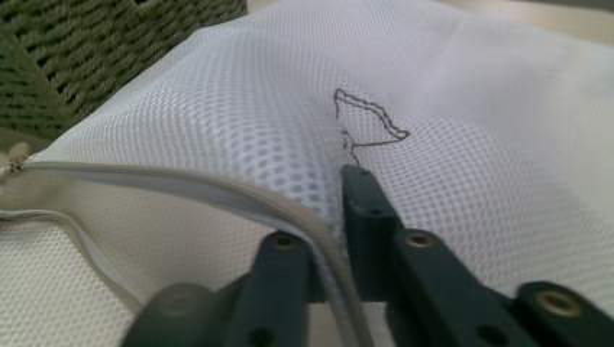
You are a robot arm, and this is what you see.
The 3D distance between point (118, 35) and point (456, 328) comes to 28.5 cm.
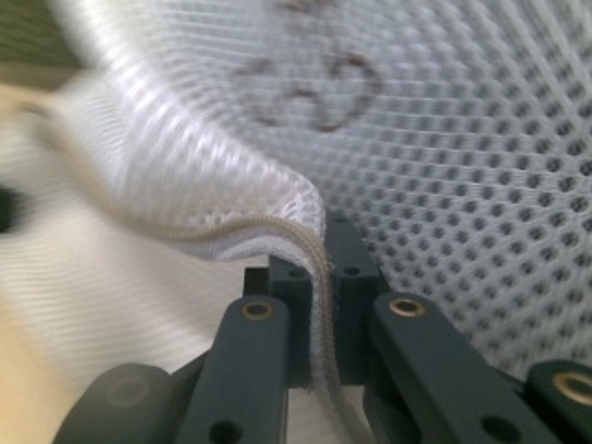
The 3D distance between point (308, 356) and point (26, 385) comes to 13.8 cm.
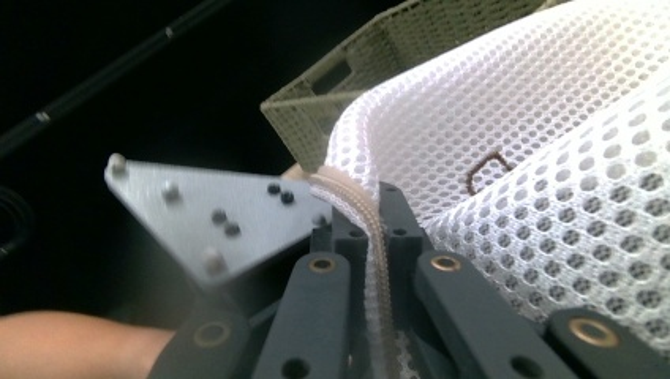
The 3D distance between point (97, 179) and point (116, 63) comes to 38.6 cm.
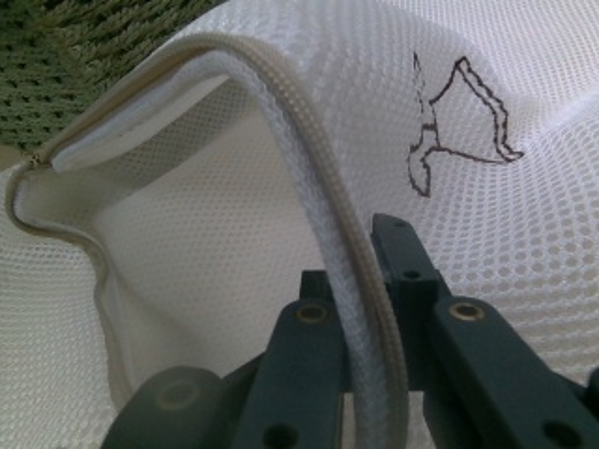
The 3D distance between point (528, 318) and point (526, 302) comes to 0.5 cm.
